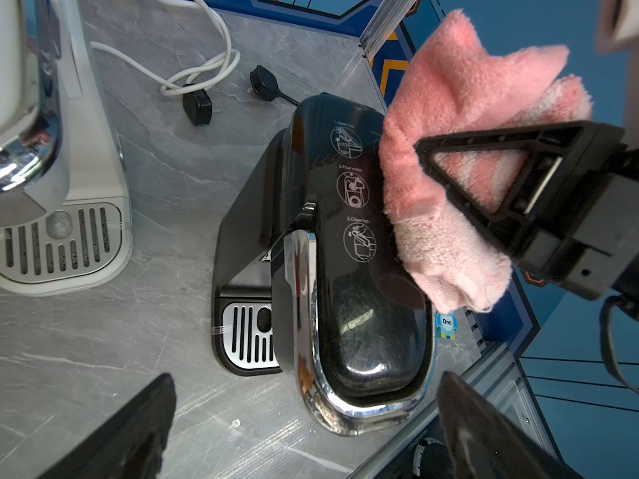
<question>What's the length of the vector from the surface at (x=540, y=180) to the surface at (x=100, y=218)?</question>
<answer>368 mm.</answer>
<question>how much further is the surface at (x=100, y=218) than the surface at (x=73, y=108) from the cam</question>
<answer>97 mm.</answer>
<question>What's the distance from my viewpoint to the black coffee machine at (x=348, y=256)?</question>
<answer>149 mm.</answer>
